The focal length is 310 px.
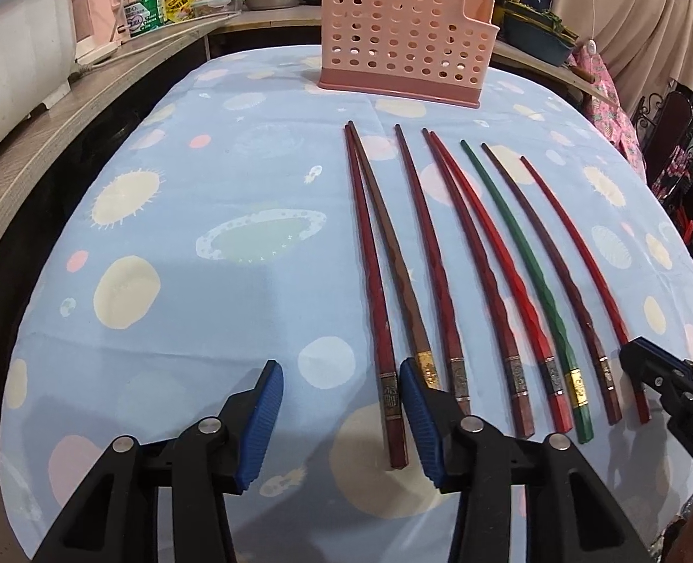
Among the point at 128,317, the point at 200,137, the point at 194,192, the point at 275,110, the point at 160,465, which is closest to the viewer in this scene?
the point at 160,465

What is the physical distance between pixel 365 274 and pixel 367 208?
4.6cm

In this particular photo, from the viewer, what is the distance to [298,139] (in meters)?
0.219

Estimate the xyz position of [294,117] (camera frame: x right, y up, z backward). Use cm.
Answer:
(-4.5, 14.3, -24.0)

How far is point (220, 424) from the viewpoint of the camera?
74 mm

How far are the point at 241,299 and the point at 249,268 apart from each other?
1.8 cm

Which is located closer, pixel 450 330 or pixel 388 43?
pixel 450 330

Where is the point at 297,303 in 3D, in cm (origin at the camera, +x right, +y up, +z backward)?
(-2.3, -1.0, -14.3)

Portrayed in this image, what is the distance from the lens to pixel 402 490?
99 millimetres

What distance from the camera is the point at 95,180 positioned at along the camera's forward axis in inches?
7.72

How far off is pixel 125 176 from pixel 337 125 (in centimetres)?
18.4

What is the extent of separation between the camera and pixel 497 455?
2.40 inches

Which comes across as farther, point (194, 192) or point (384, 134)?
point (384, 134)

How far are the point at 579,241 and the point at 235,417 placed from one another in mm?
237

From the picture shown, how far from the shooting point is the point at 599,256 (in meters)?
0.176

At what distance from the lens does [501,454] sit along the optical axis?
61 millimetres

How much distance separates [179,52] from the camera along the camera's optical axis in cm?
32.2

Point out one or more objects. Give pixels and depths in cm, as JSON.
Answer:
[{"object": "blue patterned worktop", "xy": [188, 312], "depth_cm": 13.6}, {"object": "gold-banded brown chopstick", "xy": [399, 271], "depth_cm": 15.4}, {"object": "green chopstick", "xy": [534, 270], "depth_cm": 15.8}]
